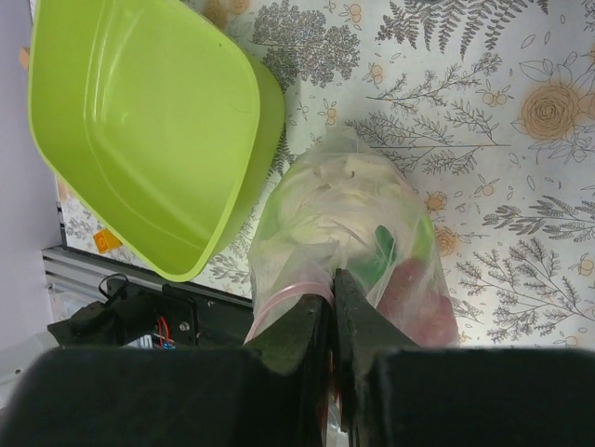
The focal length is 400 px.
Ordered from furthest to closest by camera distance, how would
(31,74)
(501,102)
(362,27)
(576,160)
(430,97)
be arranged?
1. (31,74)
2. (362,27)
3. (430,97)
4. (501,102)
5. (576,160)

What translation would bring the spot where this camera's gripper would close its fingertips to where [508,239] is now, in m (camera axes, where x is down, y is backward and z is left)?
(-0.006, -0.187, -0.171)

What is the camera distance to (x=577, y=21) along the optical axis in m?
0.278

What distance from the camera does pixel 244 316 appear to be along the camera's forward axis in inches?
21.08

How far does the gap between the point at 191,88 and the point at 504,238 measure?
39.3 centimetres

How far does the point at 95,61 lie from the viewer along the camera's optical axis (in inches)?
22.49

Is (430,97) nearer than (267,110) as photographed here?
Yes

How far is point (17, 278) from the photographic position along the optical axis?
2.554 ft

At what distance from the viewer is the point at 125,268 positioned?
66.9 centimetres

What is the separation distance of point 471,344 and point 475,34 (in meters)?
0.278

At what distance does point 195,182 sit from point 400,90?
0.290 m

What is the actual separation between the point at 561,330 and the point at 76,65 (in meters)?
0.647

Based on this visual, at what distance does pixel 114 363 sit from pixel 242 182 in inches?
14.07

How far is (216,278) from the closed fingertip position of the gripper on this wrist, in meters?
0.427

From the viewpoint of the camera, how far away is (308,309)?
10.2cm

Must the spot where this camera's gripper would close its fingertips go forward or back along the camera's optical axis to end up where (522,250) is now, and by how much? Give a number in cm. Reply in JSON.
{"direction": "forward", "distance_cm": 18.1}

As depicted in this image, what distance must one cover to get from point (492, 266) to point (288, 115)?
0.257m

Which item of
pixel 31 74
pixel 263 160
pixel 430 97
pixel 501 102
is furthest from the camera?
pixel 31 74

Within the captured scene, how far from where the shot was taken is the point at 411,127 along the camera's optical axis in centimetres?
36.4

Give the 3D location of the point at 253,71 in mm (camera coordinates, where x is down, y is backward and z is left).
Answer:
(-131, -353, 37)

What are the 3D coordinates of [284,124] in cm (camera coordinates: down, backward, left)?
(-10.7, -44.1, 1.4)

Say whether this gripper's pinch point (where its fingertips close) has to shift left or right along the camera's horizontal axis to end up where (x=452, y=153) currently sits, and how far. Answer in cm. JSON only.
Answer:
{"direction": "right", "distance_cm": 12.4}

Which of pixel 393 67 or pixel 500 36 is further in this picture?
pixel 393 67

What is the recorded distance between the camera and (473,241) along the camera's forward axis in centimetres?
35.3

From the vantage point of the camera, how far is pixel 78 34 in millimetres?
541

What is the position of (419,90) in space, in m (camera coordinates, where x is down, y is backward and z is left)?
(-0.119, -0.353, -0.110)

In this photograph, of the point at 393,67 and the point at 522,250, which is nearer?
the point at 522,250
